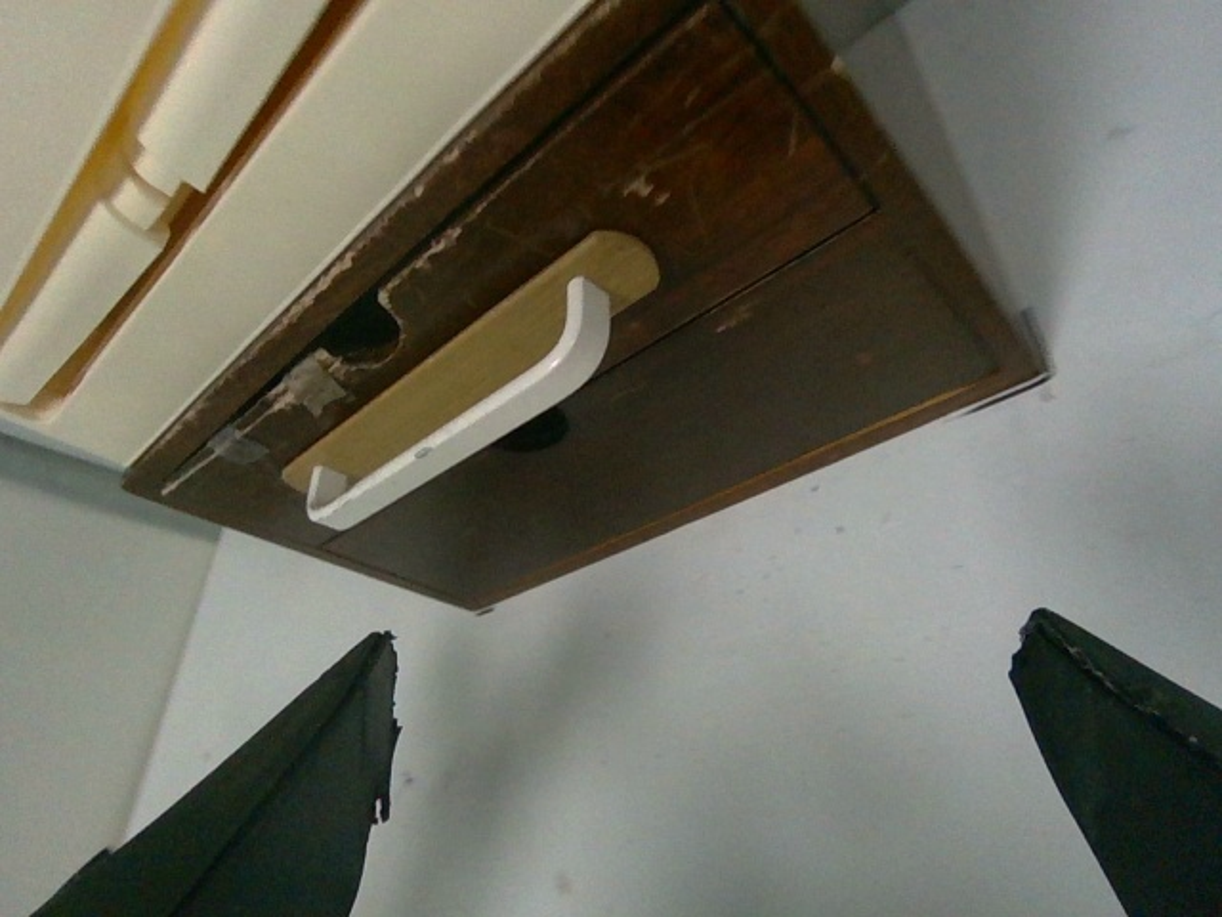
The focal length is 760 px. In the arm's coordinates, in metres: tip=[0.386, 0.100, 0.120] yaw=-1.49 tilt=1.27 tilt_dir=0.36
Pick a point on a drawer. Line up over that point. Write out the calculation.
Drawer: pixel (816, 319)
Where the gripper would land: (1101, 858)
Gap right in the image: about -0.009 m
Gap up in the image: about 0.152 m
Image right, in the arm's axes = (cos(yaw), sin(yaw)) = (cos(-1.49), sin(-1.49)) = (0.081, -0.997)
Image up, in the arm's axes = (-sin(yaw), cos(yaw)) = (0.997, 0.081)
Move = gap right * image right + gap up * image up = -0.009 * (0.081, -0.997) + 0.152 * (0.997, 0.081) = (0.151, 0.021) m
Goal = tip + move = (0.386, 0.100) + (0.151, 0.021) = (0.537, 0.121) m
Length of the move = sqrt(0.151^2 + 0.021^2) = 0.152 m
Already lined up (within 0.02 m)? 0.152 >= 0.02, so no
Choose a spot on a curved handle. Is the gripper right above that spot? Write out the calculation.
Curved handle: pixel (337, 505)
Where the gripper would land: (1101, 858)
Gap right in the image: about -0.186 m
Gap up in the image: about 0.121 m
Image right, in the arm's axes = (cos(yaw), sin(yaw)) = (cos(-1.49), sin(-1.49)) = (0.081, -0.997)
Image up, in the arm's axes = (-sin(yaw), cos(yaw)) = (0.997, 0.081)
Move = gap right * image right + gap up * image up = -0.186 * (0.081, -0.997) + 0.121 * (0.997, 0.081) = (0.106, 0.195) m
Goal = tip + move = (0.386, 0.100) + (0.106, 0.195) = (0.492, 0.295) m
Length of the move = sqrt(0.106^2 + 0.195^2) = 0.222 m
Lined up (within 0.02 m)? 0.222 >= 0.02, so no
